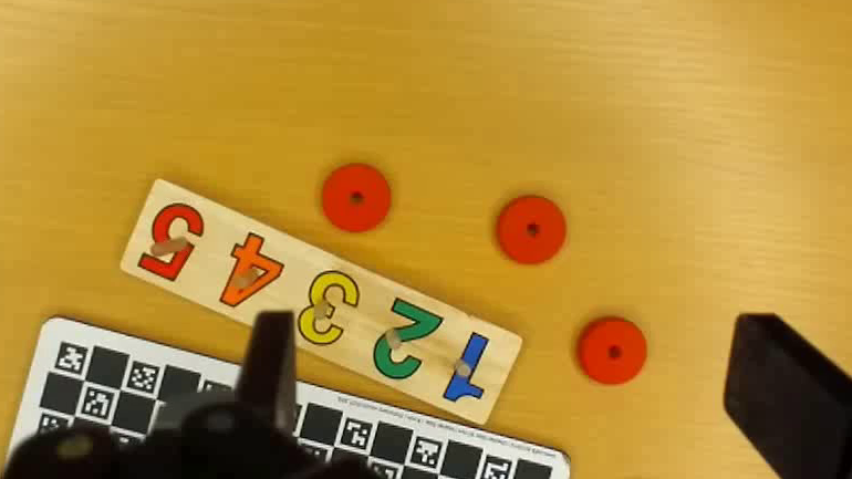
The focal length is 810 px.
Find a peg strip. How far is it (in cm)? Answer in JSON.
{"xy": [360, 323], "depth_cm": 43.9}
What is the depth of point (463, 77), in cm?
43.9
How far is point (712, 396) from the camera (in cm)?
45.3
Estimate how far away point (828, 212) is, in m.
0.448
